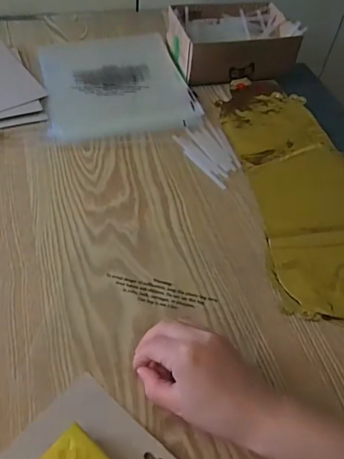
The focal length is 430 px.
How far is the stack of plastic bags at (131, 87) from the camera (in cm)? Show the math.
Opposite edges: (48, 118), (198, 99)
Physical span ≈ 22.7 cm
Span in the image = sqrt((198 - 48)^2 + (118 - 99)^2) = 151 px
Distance = focal length * physical span / span in the image = 430 * 22.7 / 151 = 64.6 cm
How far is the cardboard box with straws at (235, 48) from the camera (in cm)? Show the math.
Opposite edges: (166, 36), (305, 32)
Physical span ≈ 22.5 cm
Span in the image = sqrt((305 - 166)^2 + (36 - 32)^2) = 139 px
Distance = focal length * physical span / span in the image = 430 * 22.5 / 139 = 69.6 cm
